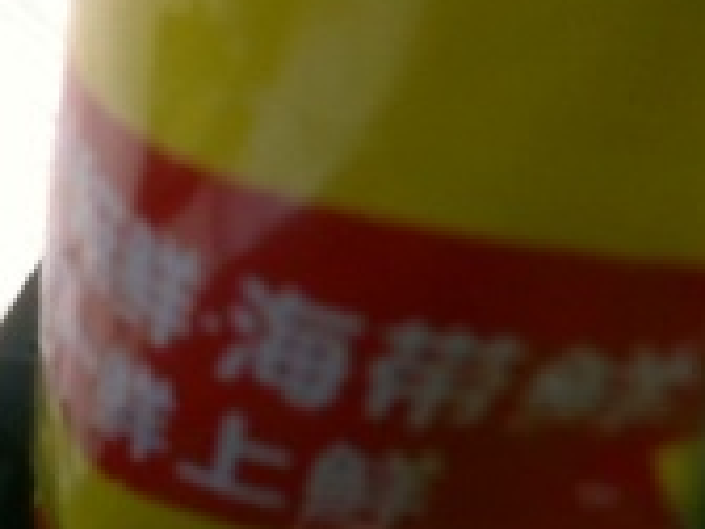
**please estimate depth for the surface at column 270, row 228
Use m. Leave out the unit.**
0.050

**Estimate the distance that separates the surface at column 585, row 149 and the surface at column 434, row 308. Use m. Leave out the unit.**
0.012

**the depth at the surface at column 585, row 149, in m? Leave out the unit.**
0.047

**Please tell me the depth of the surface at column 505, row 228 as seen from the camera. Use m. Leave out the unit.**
0.049

